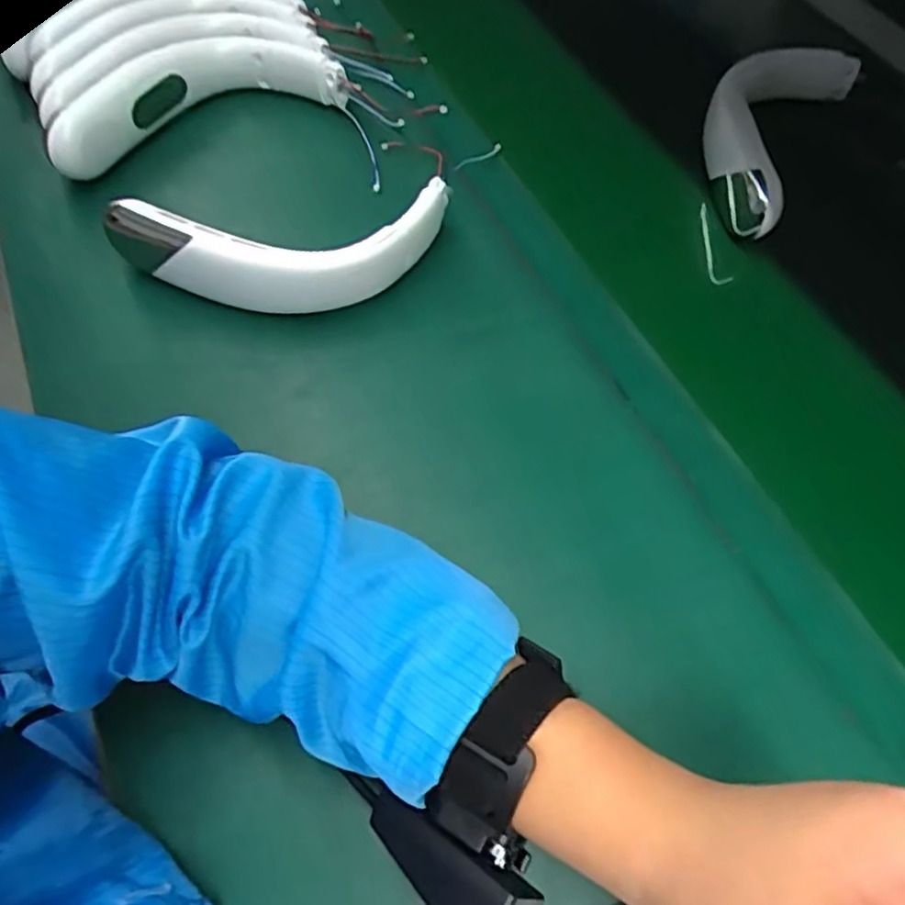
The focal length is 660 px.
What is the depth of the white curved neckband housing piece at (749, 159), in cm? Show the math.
Endpoints: (834, 50), (733, 236)
Physical size ~ 17.4 cm
Apparent size = sqrt((834 - 733)**2 + (236 - 50)**2) = 212 px
Distance = focal length * physical size / apparent size = 660 * 17.4 / 212 = 54.2 cm
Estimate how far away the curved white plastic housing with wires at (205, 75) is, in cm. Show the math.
Endpoints: (47, 154), (341, 67)
Physical size ~ 26.9 cm
Apparent size = sqrt((341 - 47)**2 + (154 - 67)**2) = 307 px
Distance = focal length * physical size / apparent size = 660 * 26.9 / 307 = 57.8 cm
